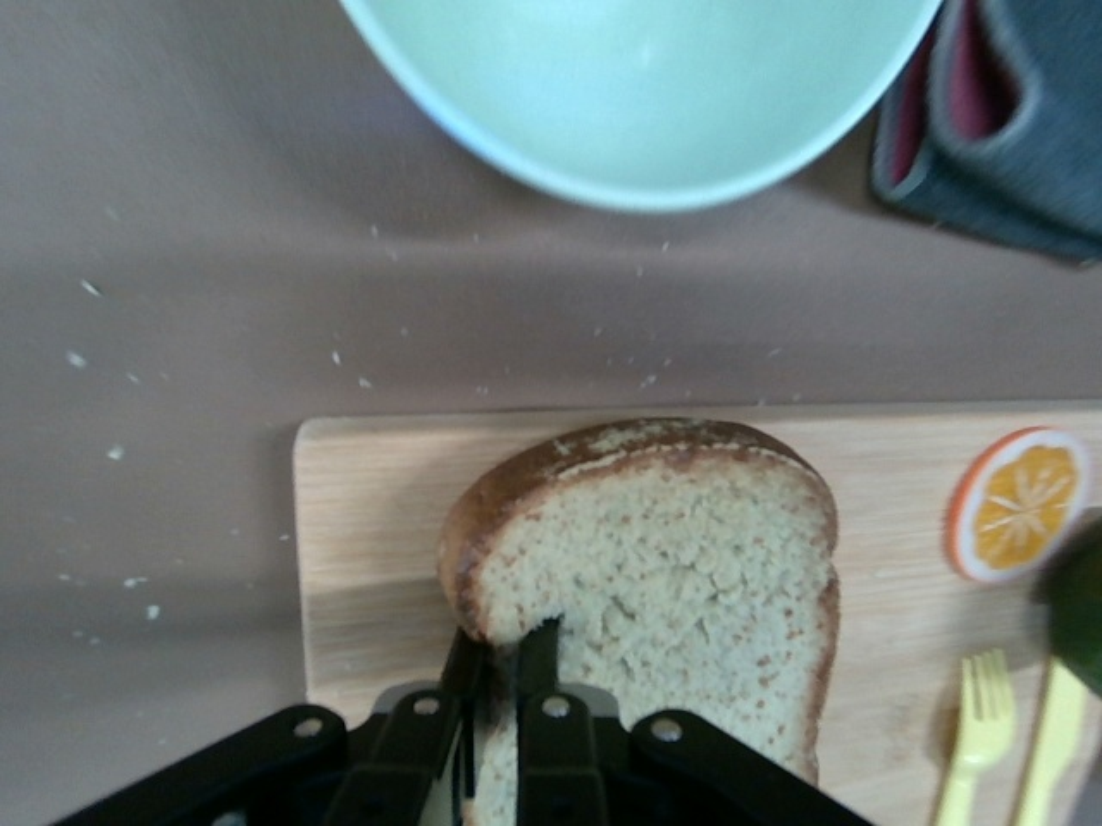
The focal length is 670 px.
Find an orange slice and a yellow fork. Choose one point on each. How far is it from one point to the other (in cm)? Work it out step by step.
Orange slice: at (1020, 498), depth ≈ 22.5 cm
Yellow fork: at (985, 732), depth ≈ 25.1 cm
Difference in the image plane ≈ 9.3 cm
Depth difference = 25.1 - 22.5 = 2.6 cm
Total distance = sqrt(difference in the image plane^2 + depth difference^2) = sqrt(9.3^2 + 2.6^2) = 9.7 cm
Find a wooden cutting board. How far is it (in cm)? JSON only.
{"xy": [376, 480], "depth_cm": 16.6}
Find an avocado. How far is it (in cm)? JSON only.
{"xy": [1073, 584], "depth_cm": 22.9}
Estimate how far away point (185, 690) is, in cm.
18.3
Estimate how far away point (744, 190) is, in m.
0.123
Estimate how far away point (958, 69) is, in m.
0.162
